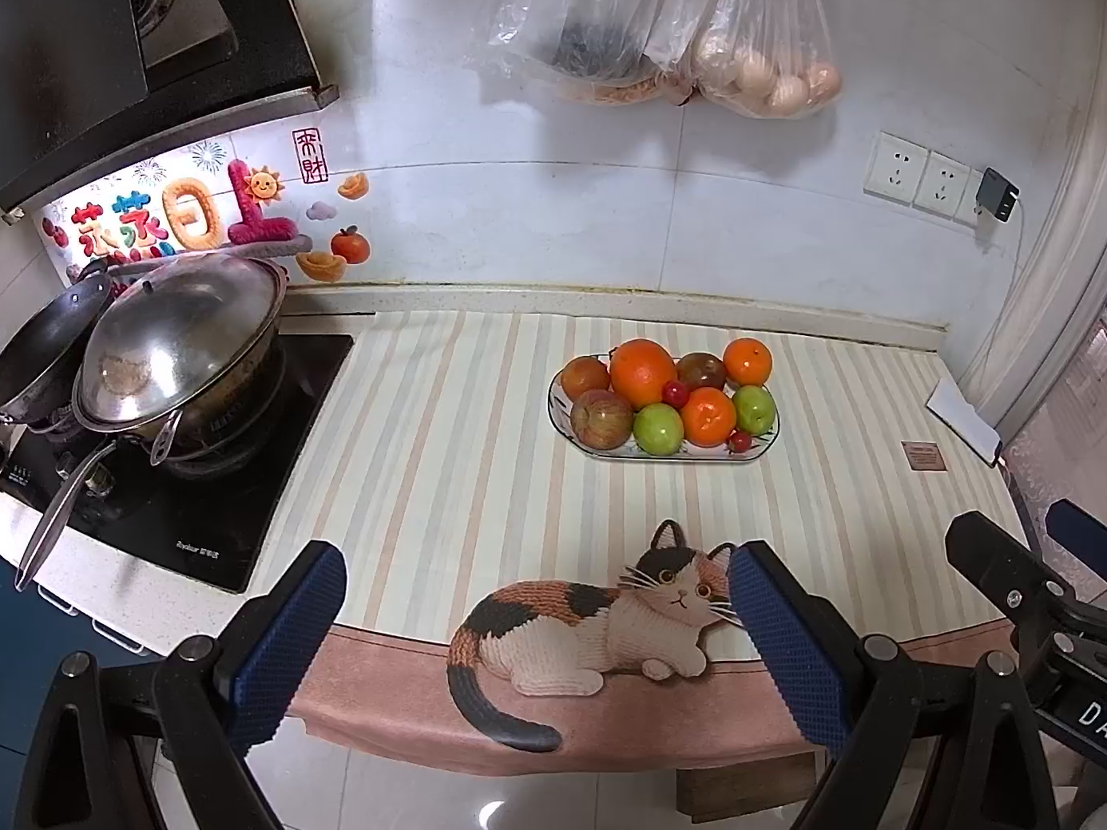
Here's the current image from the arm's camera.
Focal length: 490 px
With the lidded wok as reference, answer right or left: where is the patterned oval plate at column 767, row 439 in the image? right
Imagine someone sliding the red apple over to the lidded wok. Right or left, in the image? left
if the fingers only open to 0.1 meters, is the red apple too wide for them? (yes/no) No
